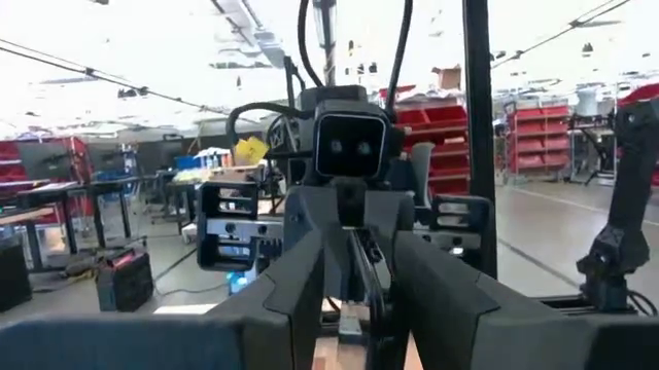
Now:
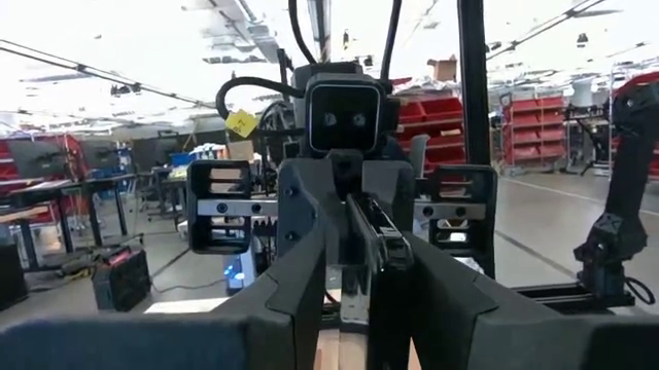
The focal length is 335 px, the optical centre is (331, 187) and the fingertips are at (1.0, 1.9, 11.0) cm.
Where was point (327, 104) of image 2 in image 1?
[334, 131]
